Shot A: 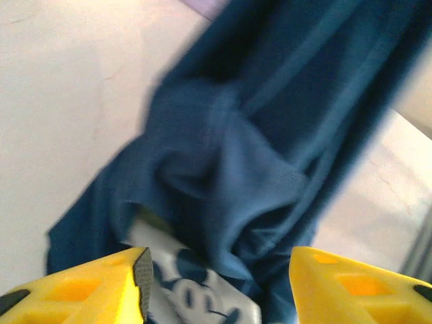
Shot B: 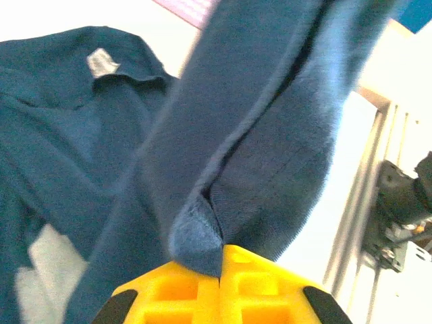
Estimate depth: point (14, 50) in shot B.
approximately 30.7 cm
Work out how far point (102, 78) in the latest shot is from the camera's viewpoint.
approximately 32.5 cm
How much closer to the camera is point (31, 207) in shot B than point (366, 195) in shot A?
17.8 cm
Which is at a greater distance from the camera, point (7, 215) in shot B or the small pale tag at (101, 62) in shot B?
the small pale tag at (101, 62) in shot B
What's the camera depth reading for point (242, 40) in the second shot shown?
approximately 8.1 cm
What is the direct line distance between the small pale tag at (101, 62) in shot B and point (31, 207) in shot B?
approximately 22.2 cm
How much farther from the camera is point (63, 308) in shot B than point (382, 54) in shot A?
10.6 cm
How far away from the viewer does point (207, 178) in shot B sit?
approximately 8.5 cm
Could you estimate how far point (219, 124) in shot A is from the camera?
approximately 11.0 cm
